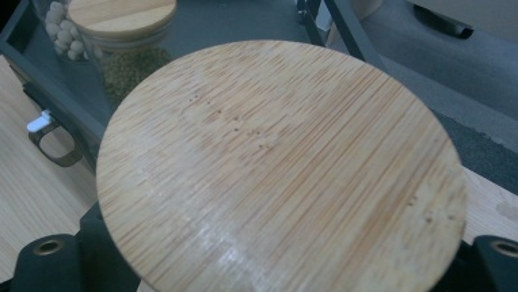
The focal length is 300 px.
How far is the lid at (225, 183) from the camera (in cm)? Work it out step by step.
Real size ≈ 8.5 cm
Edge pixels: (96, 183), (464, 183)
Size in the image = 464 - 96 = 368 px
Distance from the camera = focal length · real size / size in the image = 300 · 8.5 / 368 = 6.9 cm
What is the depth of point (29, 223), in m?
0.311
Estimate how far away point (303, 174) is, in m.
0.069
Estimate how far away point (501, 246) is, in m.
0.069
